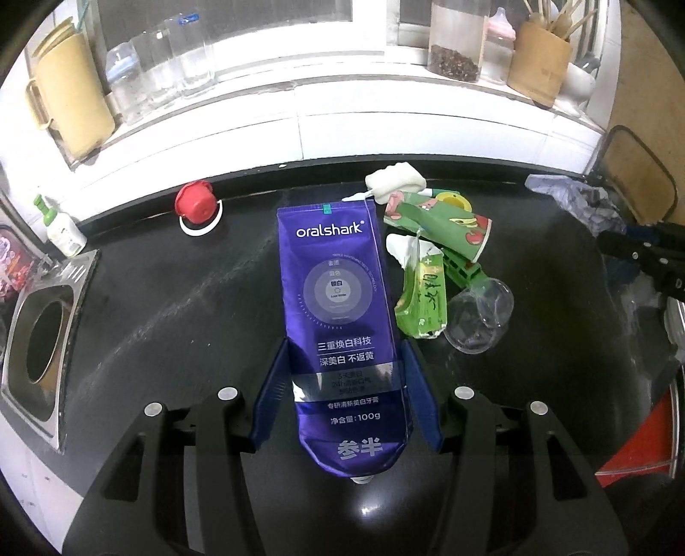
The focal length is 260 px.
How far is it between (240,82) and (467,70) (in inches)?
12.90

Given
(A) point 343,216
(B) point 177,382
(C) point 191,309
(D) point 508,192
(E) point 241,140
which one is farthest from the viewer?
(D) point 508,192

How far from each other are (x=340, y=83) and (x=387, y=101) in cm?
7.1

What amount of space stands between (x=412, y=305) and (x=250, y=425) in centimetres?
20.9

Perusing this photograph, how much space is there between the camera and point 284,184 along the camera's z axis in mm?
390

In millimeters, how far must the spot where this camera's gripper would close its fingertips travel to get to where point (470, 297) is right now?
146

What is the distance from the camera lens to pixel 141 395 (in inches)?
8.78

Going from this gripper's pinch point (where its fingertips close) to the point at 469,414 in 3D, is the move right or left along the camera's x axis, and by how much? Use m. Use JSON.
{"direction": "right", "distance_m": 0.038}

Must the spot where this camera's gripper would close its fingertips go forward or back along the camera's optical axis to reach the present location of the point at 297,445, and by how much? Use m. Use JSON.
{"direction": "forward", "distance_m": 0.077}

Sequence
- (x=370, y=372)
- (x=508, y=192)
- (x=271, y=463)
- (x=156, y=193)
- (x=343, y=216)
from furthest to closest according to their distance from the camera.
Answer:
1. (x=508, y=192)
2. (x=156, y=193)
3. (x=271, y=463)
4. (x=343, y=216)
5. (x=370, y=372)

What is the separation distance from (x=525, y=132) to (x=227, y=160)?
0.51 m

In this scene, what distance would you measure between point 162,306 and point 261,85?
31.9 cm

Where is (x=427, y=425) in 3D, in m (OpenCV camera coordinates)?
(0.028, 0.049, 0.074)

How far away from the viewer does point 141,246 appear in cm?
34.8

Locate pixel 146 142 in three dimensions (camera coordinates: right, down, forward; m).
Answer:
(-0.305, -0.210, 0.281)

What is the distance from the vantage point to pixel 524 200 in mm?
386

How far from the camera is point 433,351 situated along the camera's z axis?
25.4 centimetres

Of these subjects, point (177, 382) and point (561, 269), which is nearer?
point (177, 382)

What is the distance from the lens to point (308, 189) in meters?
0.39

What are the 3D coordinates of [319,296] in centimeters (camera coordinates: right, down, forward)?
(-1.1, 0.8, 11.9)

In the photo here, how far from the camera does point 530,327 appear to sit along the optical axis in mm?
261

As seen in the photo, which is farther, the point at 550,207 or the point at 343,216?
the point at 550,207

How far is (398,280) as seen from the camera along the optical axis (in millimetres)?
302

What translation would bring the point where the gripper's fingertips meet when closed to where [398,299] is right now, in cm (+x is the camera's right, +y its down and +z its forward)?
(6.2, -1.1, 15.9)

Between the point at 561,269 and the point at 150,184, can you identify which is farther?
the point at 150,184

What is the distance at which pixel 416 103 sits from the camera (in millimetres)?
305

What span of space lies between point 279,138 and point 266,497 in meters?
0.44
